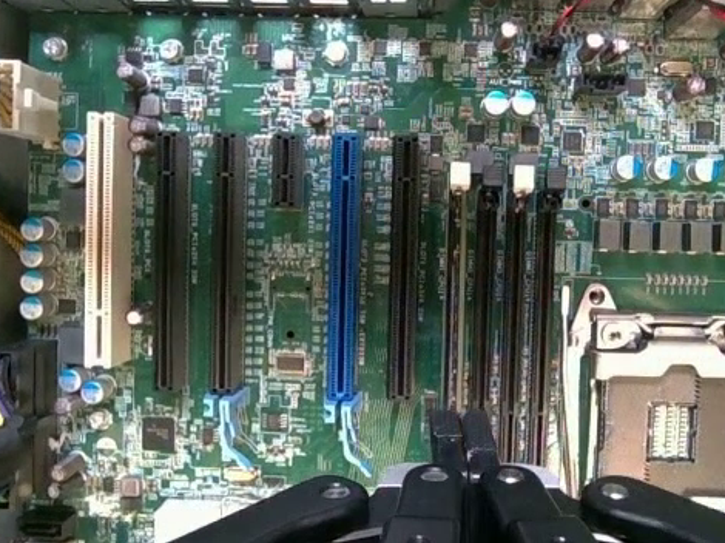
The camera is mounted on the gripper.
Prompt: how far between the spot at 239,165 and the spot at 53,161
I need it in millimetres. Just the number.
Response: 69

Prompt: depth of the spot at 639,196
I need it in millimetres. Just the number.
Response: 203

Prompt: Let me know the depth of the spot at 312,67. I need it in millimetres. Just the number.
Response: 213

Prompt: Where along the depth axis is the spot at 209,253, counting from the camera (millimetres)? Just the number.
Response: 219

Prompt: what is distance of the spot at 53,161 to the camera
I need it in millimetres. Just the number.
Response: 223

